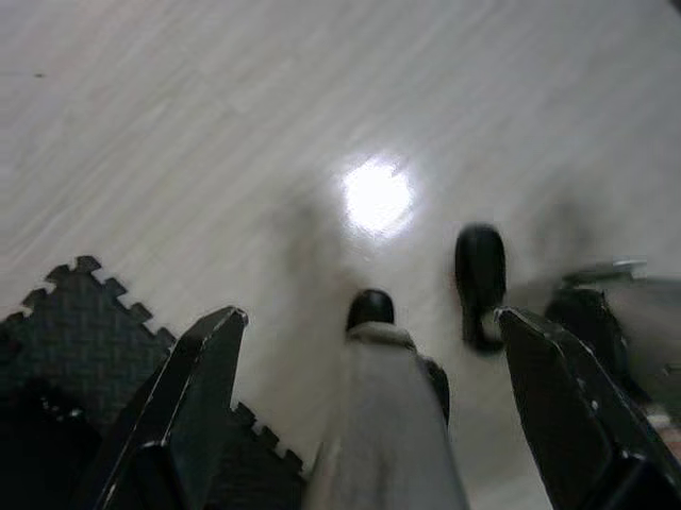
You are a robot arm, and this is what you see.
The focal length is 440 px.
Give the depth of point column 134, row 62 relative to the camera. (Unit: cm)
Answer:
Point column 134, row 62 sits about 65.3cm away.
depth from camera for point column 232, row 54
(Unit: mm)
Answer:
About 648mm.
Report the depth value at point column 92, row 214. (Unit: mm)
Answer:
Looks like 673mm.
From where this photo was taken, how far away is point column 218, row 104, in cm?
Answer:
Approximately 65.2cm.
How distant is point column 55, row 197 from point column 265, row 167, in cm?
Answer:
~33.3cm
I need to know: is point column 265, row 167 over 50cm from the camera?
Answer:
Yes
